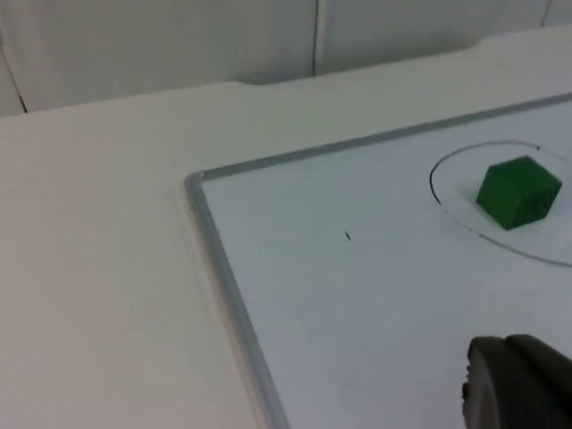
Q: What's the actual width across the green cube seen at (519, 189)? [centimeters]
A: 7.6 cm
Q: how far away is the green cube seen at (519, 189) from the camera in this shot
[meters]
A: 0.524 m
